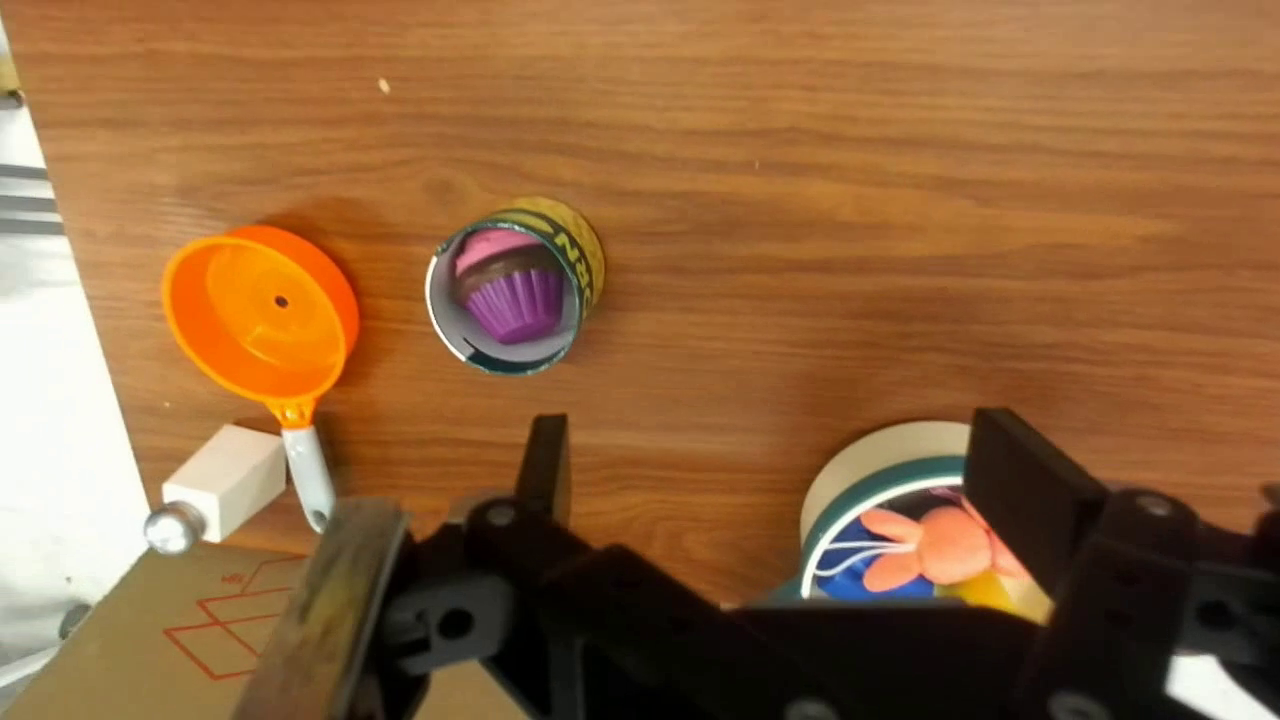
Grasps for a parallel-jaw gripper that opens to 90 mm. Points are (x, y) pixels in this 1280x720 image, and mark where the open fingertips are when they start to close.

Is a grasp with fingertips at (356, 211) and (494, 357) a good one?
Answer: No

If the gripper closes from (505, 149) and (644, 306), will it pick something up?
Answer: No

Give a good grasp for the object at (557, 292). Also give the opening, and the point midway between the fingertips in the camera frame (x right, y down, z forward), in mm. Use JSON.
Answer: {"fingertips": [[454, 205], [595, 348]], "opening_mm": 87, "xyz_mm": [-49, -36, 325]}

